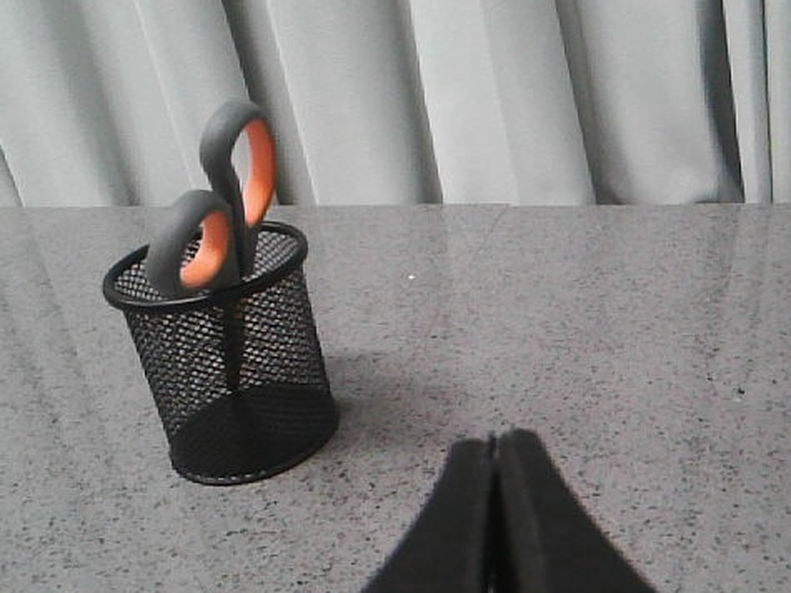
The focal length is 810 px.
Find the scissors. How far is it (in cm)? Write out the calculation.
Position in the image: (228, 212)
Edges: (182, 297), (265, 121)
Apparent size = √((265 - 182)² + (297 - 121)²) = 195 px
True size ≈ 7.3 cm
Distance from the camera = focal length · true size / apparent size = 810 · 7.3 / 195 = 30.3 cm
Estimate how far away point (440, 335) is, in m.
0.481
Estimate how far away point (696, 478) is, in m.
0.347
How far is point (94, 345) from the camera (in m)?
0.513
